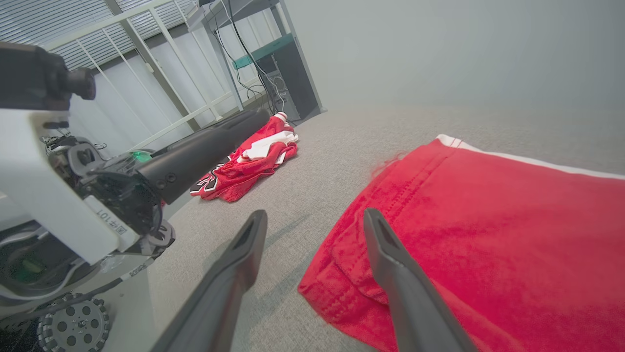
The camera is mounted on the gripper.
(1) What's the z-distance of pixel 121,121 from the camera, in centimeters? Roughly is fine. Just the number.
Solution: 190
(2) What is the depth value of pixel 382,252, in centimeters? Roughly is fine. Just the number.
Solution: 8
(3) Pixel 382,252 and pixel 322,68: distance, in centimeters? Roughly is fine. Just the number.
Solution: 92
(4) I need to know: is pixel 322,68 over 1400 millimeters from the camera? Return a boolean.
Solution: false
